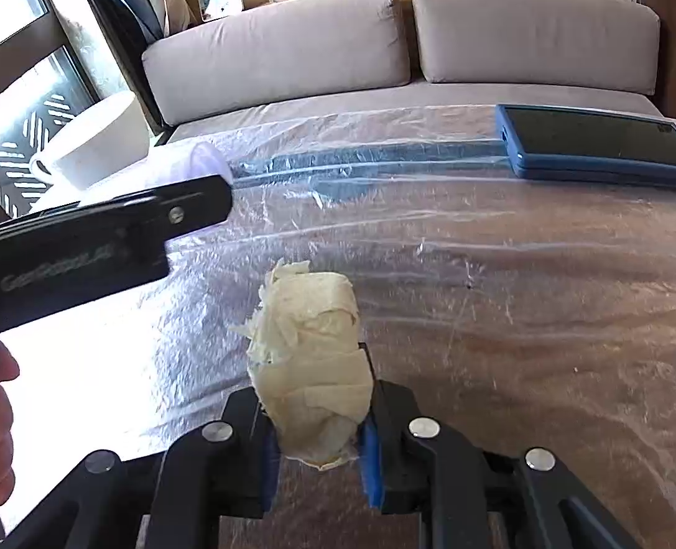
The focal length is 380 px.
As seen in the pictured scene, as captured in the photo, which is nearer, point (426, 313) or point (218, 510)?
point (218, 510)

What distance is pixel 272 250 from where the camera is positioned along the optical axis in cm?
20.3

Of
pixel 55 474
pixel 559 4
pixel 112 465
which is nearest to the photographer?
pixel 112 465

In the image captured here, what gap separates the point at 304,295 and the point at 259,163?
0.19 metres

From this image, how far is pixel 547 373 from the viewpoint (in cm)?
13.4

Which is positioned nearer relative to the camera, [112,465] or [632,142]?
[112,465]

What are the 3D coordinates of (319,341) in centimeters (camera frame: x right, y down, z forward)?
(-0.4, 1.5, 8.8)

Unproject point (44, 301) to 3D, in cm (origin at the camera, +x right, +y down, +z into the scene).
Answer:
(-6.5, 0.6, 6.6)

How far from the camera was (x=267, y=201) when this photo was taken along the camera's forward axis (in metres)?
0.23

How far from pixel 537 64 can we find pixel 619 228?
1.22 m

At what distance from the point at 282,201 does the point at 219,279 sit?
0.06 meters

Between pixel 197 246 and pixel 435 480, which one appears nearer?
pixel 435 480

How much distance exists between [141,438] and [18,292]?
0.12 metres

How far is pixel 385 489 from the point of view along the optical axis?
0.07m

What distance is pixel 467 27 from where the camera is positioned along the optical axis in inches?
38.77

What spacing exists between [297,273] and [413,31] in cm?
130.3

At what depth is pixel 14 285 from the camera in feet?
0.20

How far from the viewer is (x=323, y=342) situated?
8.8 cm

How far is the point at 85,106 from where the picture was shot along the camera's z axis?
3.889 ft

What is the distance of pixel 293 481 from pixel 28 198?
1452 millimetres

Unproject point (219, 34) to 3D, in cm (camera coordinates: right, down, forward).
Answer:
(-39.8, -82.2, 107.6)

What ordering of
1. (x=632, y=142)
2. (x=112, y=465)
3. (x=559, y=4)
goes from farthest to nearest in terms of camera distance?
(x=559, y=4) > (x=632, y=142) > (x=112, y=465)

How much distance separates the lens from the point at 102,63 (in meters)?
1.08
